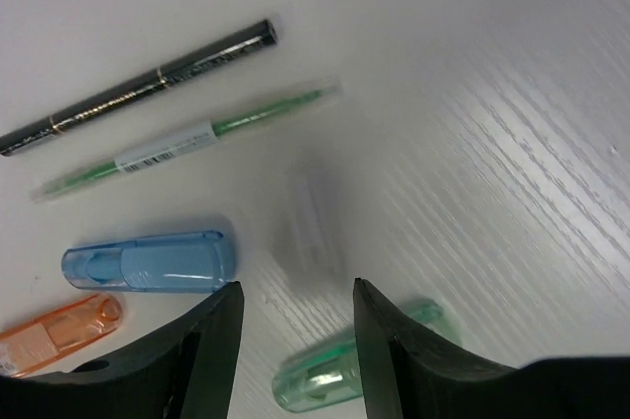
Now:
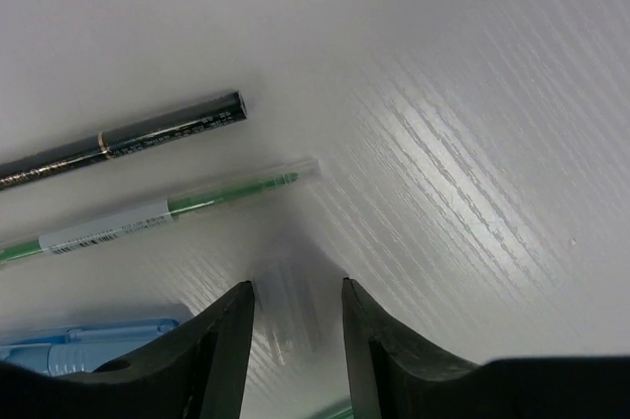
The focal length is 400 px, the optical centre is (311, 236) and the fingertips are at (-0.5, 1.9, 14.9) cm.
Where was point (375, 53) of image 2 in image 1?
out of view
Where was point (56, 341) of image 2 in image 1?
[126, 246]
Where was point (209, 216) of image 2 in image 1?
[246, 133]
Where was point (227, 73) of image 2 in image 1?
[261, 4]
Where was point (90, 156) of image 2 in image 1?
[152, 86]
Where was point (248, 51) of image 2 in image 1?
out of view
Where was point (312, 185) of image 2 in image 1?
[335, 101]
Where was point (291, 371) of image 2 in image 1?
[320, 287]
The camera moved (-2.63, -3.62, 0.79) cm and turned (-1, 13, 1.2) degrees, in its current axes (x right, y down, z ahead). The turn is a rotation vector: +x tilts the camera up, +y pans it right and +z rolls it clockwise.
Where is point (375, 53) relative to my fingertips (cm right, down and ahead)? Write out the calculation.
Match in image 1: out of view, so can't triangulate
Depth: about 13.2 cm
Right of the camera = (x - centre x) * depth / focal length = (375 - 311) * 13.2 / 400 = 2.1 cm
Down from the camera = (y - centre y) * depth / focal length = (53 - 236) * 13.2 / 400 = -6.0 cm
From the fingertips = (right, down, depth) - fingertips = (2.1, -6.0, 13.2) - (-0.5, 1.9, 14.9) = (2.6, -7.9, -1.7) cm
Is that point where the fingertips would close? no
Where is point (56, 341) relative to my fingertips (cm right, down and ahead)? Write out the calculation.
Match in image 1: (126, 246)
Lens distortion: small
Corrected for the turn = (126, 246) rotated by (1, -13, -1.2) degrees = (1, 245)
Shift in y = 245 - 341 = -96 px
Pixels from centre = 245 - 236 = 9 px
Depth = (focal length * move down - pixels from centre * move ahead) / shift = (400 * (-3.62) - 9 * 0.79) / (-96) = (-1448 - 7.11) / (-96) = -1455.11 / (-96) = 15.2 cm
Right of the camera: about -9.8 cm
Down from the camera: about 4.1 cm
From the fingertips = (right, down, depth) - fingertips = (-9.8, 4.1, 15.2) - (-0.5, 1.9, 14.9) = (-9.3, 2.2, 0.3) cm
Is that point where the fingertips would close? no
